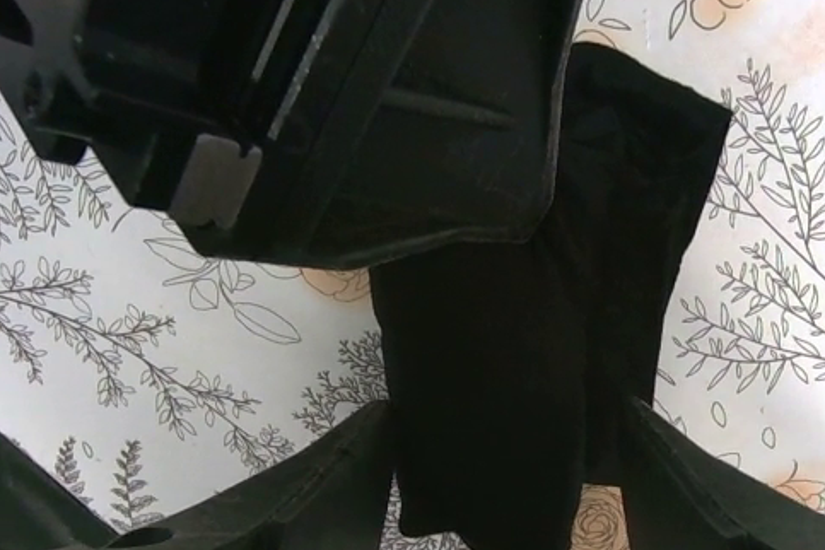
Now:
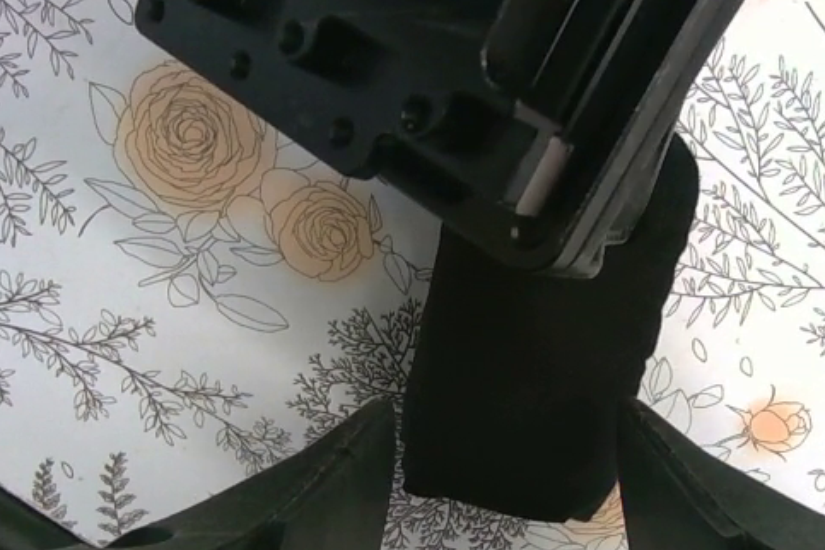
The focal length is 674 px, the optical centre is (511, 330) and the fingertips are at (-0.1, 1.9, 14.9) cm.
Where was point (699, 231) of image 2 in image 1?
[733, 290]
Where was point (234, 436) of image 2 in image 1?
[241, 439]
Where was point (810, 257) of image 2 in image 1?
out of view
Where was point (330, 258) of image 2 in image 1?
[347, 278]
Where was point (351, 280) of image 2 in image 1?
[364, 302]
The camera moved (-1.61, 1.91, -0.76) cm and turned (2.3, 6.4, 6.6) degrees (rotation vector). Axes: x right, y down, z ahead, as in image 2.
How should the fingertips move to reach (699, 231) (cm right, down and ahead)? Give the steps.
In image 1: (733, 290)
Lens distortion: small
With the camera's turn undone = (733, 290) rotated by (-2.3, -6.4, -6.6) degrees = (648, 298)
Disparity in y = 298 − 231 = 67 px
Pixels from centre = 298 − 330 = -32 px
Depth = (focal length × move down − pixels from centre × move ahead) ÷ disparity = (674 × 1.91 − (-32) × (-0.76)) ÷ 67 = (1287.34 − 24.32) ÷ 67 = 1263.02 ÷ 67 = 18.9 cm
Right of the camera = (x − centre x) × depth ÷ focal length = (699 − 511) × 18.9 ÷ 674 = 5.3 cm
Down from the camera = (y − centre y) × depth ÷ focal length = (231 − 330) × 18.9 ÷ 674 = -2.8 cm
From the fingertips = (right, down, depth) − fingertips = (5.3, -2.8, 18.9) − (-0.1, 1.9, 14.9) = (5.4, -4.7, 4.0) cm
Between the fingers? no
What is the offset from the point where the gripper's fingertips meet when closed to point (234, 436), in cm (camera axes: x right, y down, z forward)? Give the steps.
In image 1: (241, 439)
Lens distortion: small
With the camera's turn undone = (241, 439) rotated by (-2.3, -6.4, -6.6) degrees = (164, 510)
Disparity in y = 510 − 436 = 74 px
Pixels from centre = 510 − 330 = 180 px
Depth = (focal length × move down − pixels from centre × move ahead) ÷ disparity = (674 × 1.91 − 180 × (-0.76)) ÷ 74 = (1287.34 − (-136.8)) ÷ 74 = 1424.14 ÷ 74 = 19.2 cm
Right of the camera = (x − centre x) × depth ÷ focal length = (234 − 511) × 19.2 ÷ 674 = -7.9 cm
Down from the camera = (y − centre y) × depth ÷ focal length = (436 − 330) × 19.2 ÷ 674 = 3.0 cm
From the fingertips = (right, down, depth) − fingertips = (-7.9, 3.0, 19.2) − (-0.1, 1.9, 14.9) = (-7.8, 1.1, 4.3) cm
Between the fingers? no
